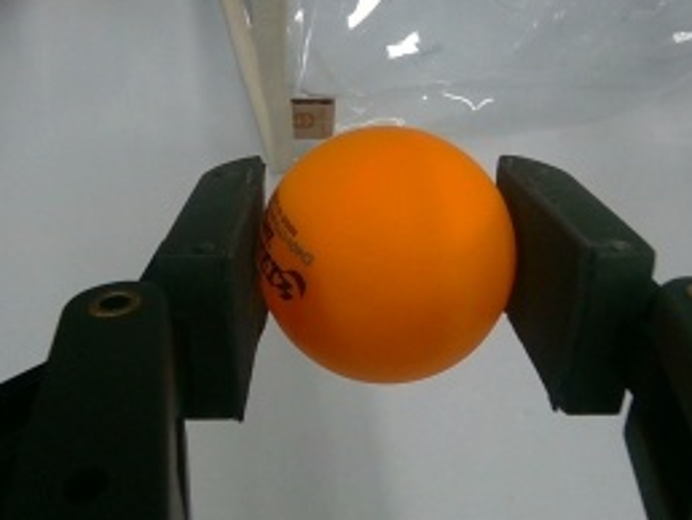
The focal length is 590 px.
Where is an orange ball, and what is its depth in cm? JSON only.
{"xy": [384, 255], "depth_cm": 8.6}
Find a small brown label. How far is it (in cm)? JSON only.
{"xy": [315, 111], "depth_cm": 23.5}
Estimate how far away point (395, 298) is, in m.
0.086
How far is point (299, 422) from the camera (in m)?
0.259
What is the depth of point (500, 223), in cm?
9.4
